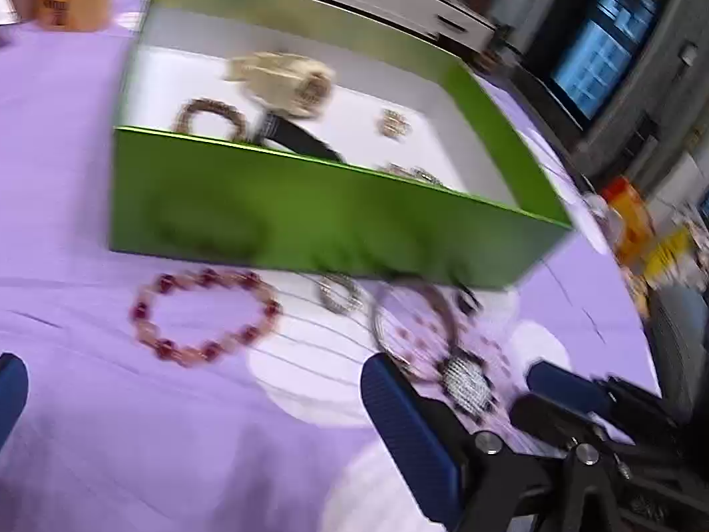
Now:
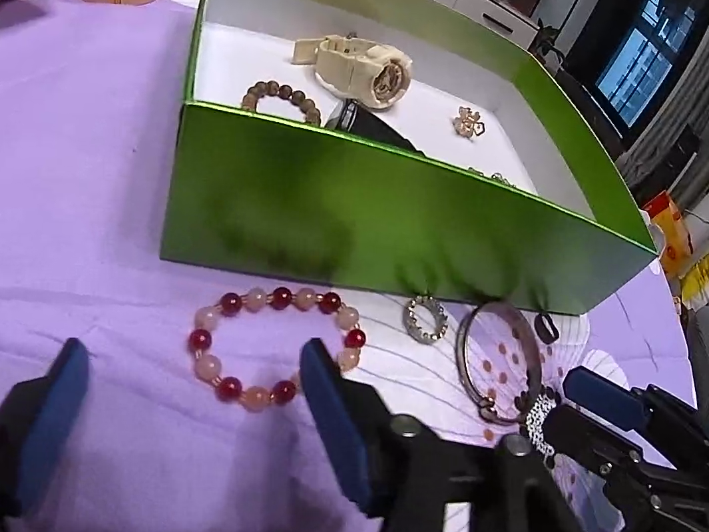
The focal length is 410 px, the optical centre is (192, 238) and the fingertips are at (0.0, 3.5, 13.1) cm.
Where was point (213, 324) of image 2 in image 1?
[152, 300]
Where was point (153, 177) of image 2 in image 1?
[101, 185]
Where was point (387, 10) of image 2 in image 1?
[317, 28]
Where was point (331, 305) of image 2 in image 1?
[252, 283]
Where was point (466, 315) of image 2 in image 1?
[380, 290]
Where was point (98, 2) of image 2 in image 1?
[55, 31]
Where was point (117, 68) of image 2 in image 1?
[72, 92]
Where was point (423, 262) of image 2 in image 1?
[338, 247]
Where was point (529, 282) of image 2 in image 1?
[448, 262]
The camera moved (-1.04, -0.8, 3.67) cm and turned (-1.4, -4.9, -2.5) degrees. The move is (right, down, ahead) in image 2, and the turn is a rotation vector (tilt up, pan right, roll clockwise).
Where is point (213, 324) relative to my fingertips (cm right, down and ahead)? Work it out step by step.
In image 1: (152, 300)
Lens distortion: small
Without the rotation = (152, 300) rotated by (1.4, 4.9, 2.5) degrees = (185, 288)
Disparity in y = 288 − 324 = -36 px
Pixels from centre = 288 − 238 = 50 px
Depth = (focal length × move down − pixels from centre × move ahead) / disparity = (410 × (-0.8) − 50 × 3.67) / (-36) = (-328 − 183.5) / (-36) = -511.5 / (-36) = 14.2 cm
Right of the camera = (x − centre x) × depth / focal length = (213 − 192) × 14.2 / 410 = 0.7 cm
Down from the camera = (y − centre y) × depth / focal length = (324 − 238) × 14.2 / 410 = 3.0 cm
Offset = (right, down, depth) − fingertips = (0.7, 3.0, 14.2) − (0.0, 3.5, 13.1) = (0.7, -0.5, 1.1) cm
Would closing now pinch that exact spot? maybe
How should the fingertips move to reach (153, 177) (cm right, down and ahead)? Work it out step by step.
In image 1: (101, 185)
Lens distortion: too large to triangulate
Depth ≈ 17.7 cm
Right of the camera = (x − centre x) × depth / focal length = (153 − 192) × 17.7 / 410 = -1.7 cm
Down from the camera = (y − centre y) × depth / focal length = (177 − 238) × 17.7 / 410 = -2.6 cm
Offset = (right, down, depth) − fingertips = (-1.7, -2.6, 17.7) − (0.0, 3.5, 13.1) = (-1.7, -6.1, 4.6) cm
Would closing now pinch that exact spot? no
